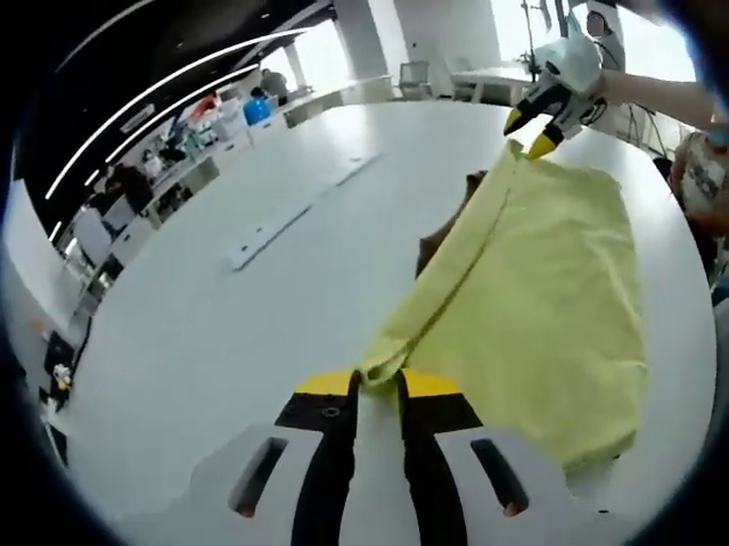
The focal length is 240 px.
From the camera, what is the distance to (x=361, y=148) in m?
0.415

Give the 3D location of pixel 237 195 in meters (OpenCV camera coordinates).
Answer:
(-0.290, -0.155, 0.433)

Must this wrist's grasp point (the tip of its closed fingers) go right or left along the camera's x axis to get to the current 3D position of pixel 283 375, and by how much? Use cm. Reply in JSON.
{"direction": "left", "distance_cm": 6.5}

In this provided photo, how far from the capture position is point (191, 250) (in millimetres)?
331

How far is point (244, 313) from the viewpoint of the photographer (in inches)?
8.09

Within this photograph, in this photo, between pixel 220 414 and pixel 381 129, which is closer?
pixel 220 414

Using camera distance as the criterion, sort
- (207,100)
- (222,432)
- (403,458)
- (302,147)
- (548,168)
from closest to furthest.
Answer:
(403,458)
(222,432)
(548,168)
(302,147)
(207,100)

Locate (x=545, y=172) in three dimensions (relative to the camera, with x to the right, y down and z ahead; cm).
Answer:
(21.8, -12.4, 23.7)

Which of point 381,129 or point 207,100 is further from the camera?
point 207,100

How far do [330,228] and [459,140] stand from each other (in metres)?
0.279

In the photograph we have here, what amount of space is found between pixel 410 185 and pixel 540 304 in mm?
203

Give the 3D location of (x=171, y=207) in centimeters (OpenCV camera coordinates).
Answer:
(-372.8, -112.0, 314.0)

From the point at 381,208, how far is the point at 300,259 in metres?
0.103

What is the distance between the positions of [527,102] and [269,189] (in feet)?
1.458

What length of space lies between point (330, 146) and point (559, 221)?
1.499 feet

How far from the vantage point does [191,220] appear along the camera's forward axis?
1.444 feet

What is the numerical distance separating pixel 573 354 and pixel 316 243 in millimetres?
248

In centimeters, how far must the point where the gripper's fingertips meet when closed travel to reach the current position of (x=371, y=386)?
2.5

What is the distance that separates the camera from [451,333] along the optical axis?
0.144m

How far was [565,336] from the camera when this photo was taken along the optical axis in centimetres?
12.0

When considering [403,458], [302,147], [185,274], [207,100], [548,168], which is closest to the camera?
[403,458]

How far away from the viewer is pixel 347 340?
0.165m

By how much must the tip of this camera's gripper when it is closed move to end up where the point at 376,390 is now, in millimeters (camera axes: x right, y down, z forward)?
(3, 24, 11)

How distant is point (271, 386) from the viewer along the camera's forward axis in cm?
15.1

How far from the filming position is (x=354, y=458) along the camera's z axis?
4.26 inches

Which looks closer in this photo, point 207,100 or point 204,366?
point 204,366

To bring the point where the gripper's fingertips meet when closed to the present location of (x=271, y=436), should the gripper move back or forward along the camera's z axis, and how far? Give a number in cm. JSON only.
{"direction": "back", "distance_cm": 6.7}
